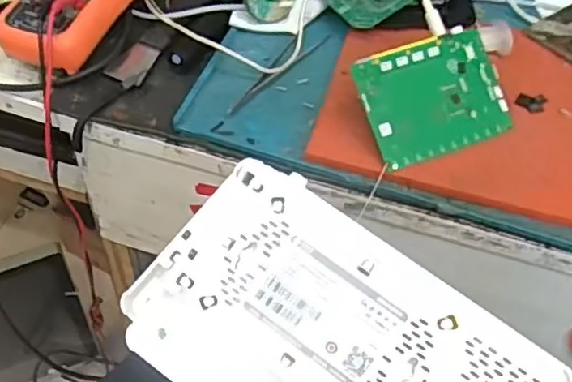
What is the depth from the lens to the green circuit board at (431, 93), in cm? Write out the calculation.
Edge pixels: (366, 120), (497, 74)
True size parallel to the image plane ~ 10.1 cm
Size in the image = sqrt((497 - 366)**2 + (120 - 74)**2) = 139 px
Focal length ~ 630 px
Distance = focal length * true size / size in the image = 630 * 10.1 / 139 = 45.8 cm
